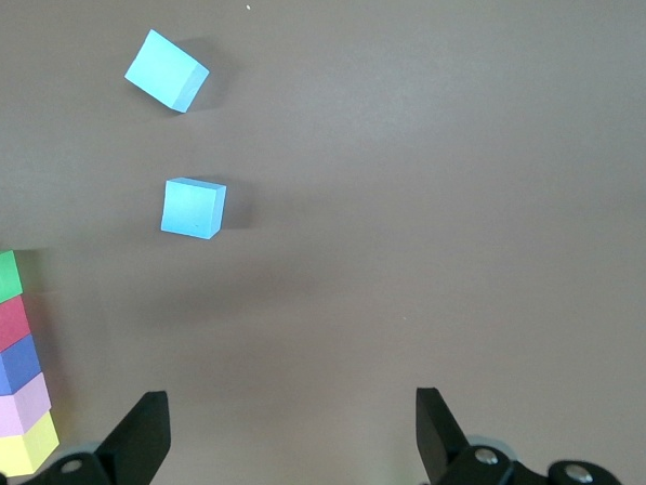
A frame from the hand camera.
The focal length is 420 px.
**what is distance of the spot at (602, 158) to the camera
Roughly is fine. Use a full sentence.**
The camera sees the spot at (602, 158) at a depth of 55 cm.

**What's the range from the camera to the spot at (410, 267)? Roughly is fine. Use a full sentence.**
Looking through the camera, the spot at (410, 267) is about 58 cm away.

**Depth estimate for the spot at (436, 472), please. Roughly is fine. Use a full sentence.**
In this image, the depth of the spot at (436, 472) is roughly 13 cm.

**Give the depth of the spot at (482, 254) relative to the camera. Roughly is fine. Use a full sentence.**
In this image, the depth of the spot at (482, 254) is roughly 58 cm.

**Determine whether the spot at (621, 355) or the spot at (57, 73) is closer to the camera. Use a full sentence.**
Of the spot at (621, 355) and the spot at (57, 73), the one in front from the camera's view is the spot at (57, 73).

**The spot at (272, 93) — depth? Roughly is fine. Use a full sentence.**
The camera sees the spot at (272, 93) at a depth of 53 cm.

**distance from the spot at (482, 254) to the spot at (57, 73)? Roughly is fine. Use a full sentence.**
The Euclidean distance from the spot at (482, 254) to the spot at (57, 73) measures 60 cm.

